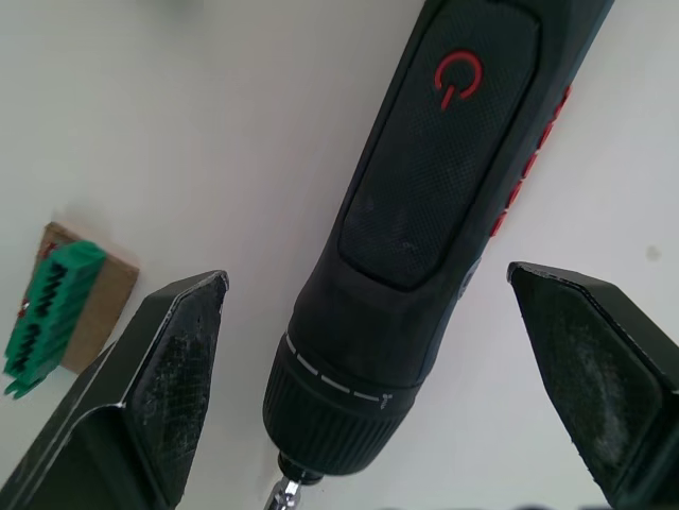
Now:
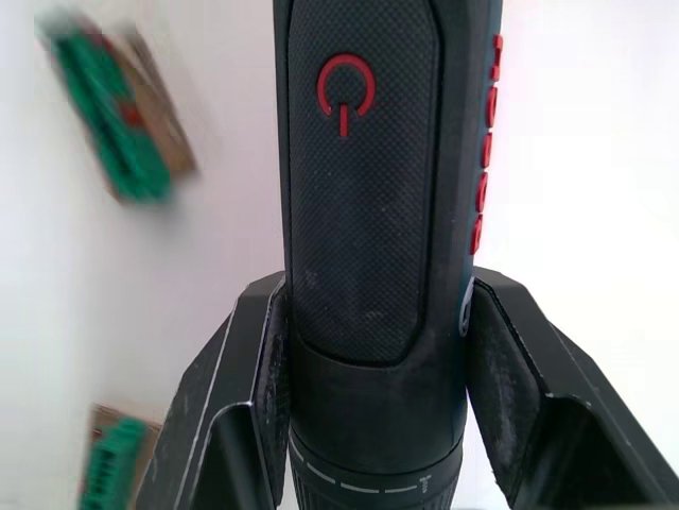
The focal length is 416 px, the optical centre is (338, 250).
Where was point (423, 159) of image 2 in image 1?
on the gripper
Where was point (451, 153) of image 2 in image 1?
on the gripper
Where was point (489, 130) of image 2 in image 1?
on the gripper
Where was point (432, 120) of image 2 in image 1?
on the gripper
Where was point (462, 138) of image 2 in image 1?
on the gripper
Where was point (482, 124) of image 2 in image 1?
on the gripper
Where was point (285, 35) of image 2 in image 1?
on the gripper
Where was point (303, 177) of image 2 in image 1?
on the gripper
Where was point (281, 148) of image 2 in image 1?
on the gripper
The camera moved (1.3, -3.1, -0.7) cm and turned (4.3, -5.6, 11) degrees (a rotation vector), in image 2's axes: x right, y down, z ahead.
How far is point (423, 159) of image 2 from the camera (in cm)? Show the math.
In image 1: it moves with the camera, so can't triangulate
Estimated depth ≈ 6.2 cm
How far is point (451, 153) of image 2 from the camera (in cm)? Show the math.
In image 1: it moves with the camera, so can't triangulate
Estimated depth ≈ 6.3 cm
